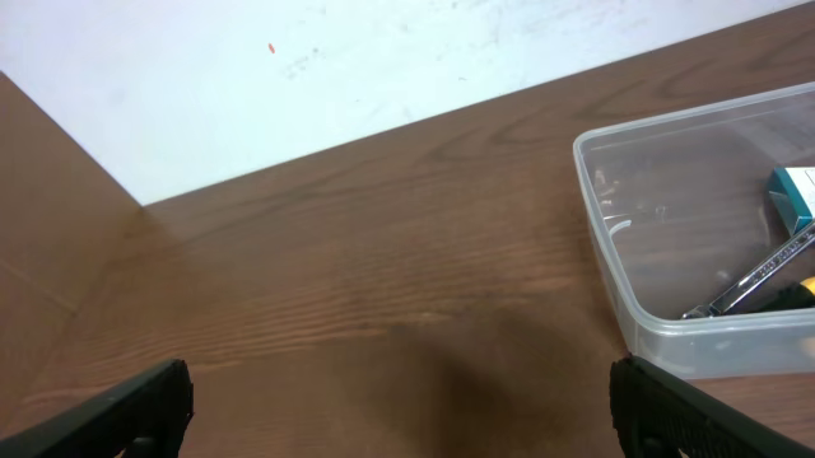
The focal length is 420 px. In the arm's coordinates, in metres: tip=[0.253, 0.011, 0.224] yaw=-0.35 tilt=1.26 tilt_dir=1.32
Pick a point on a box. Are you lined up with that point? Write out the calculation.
Box: pixel (675, 169)
Spot straight below the gripper: below the picture
Gap right in the picture ≈ 0.187 m
Gap up in the picture ≈ 0.255 m
Picture right, in the arm's axes = (cos(yaw), sin(yaw)) = (cos(-0.35), sin(-0.35)) = (0.939, -0.343)
Picture up, in the arm's axes = (-sin(yaw), cos(yaw)) = (0.343, 0.939)
Move = gap right × picture right + gap up × picture up = 0.187 × (0.939, -0.343) + 0.255 × (0.343, 0.939) = (0.263, 0.175) m
New position = tip + move = (0.253, 0.011) + (0.263, 0.175) = (0.516, 0.186) m
Distance to move = √(0.263² + 0.175²) = 0.316 m
Lined up (within 0.02 m)? 0.316 ≥ 0.02, so no
